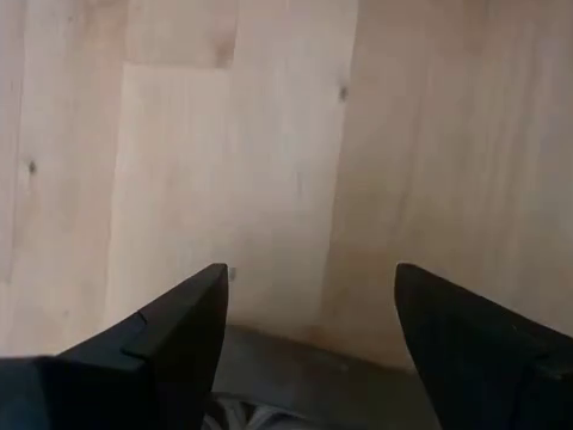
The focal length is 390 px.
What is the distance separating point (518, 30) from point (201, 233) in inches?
5.67

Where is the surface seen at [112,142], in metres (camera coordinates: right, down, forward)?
(-0.074, -0.031, 0.163)

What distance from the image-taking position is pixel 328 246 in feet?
0.510

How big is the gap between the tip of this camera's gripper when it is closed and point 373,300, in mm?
55

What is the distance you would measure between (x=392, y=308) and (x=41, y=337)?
0.155 meters

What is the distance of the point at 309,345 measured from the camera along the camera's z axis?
15.8 centimetres

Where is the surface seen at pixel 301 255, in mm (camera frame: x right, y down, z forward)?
(6, 16, 157)

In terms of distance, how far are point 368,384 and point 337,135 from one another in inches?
3.96

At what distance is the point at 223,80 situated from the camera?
157 millimetres

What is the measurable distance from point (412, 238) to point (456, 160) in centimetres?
3.4

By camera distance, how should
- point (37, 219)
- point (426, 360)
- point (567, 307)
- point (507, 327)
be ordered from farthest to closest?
point (37, 219) > point (567, 307) > point (426, 360) > point (507, 327)

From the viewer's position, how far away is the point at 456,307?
7.7 centimetres

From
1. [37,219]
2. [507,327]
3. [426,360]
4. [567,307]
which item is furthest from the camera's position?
[37,219]

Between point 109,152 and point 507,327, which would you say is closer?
point 507,327

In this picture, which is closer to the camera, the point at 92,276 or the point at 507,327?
the point at 507,327

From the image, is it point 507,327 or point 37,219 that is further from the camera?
point 37,219

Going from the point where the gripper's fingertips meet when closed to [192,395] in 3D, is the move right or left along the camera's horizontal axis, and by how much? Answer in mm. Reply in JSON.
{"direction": "left", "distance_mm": 26}

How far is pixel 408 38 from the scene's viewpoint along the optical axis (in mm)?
149

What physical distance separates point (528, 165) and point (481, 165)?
1.7cm

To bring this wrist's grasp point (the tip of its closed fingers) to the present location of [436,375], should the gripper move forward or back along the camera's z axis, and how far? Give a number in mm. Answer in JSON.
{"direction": "back", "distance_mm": 23}

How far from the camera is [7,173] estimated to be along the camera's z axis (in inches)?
6.61

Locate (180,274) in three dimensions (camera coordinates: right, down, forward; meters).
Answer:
(-0.045, 0.025, 0.162)

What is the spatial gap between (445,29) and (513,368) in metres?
0.130

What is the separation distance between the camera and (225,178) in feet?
0.520

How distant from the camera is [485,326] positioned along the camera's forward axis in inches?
2.69

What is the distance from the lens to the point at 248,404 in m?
0.158

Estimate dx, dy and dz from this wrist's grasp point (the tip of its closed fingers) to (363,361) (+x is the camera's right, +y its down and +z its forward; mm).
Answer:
(24, 39, 47)
